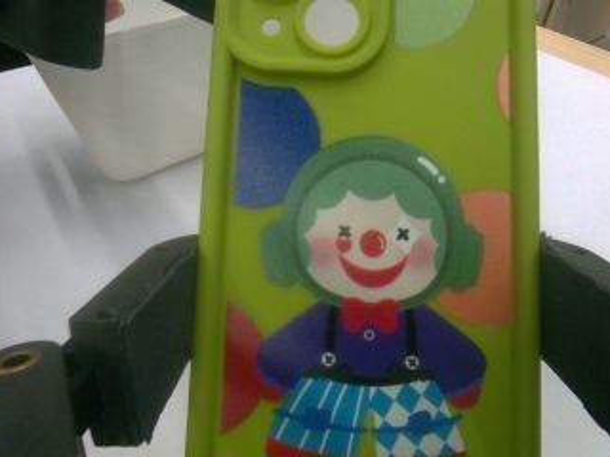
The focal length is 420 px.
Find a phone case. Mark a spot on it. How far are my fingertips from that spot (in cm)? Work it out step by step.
Where the fingertips would meet: pixel (358, 252), depth ≈ 11.2 cm
Phone case: pixel (366, 328), depth ≈ 8.3 cm
Ahead = object depth - fingertip depth = 8.3 - 11.2 = -2.9 cm
Right of the fingertips ≈ -0.1 cm
Down from the fingertips ≈ 1.3 cm
Distance = √(ahead² + right² + down²) = √((-2.9)² + (-0.1)² + 1.3²) = 3.2 cm
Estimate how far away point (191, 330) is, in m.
0.081
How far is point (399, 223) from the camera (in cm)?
8.2
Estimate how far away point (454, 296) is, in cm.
8.2
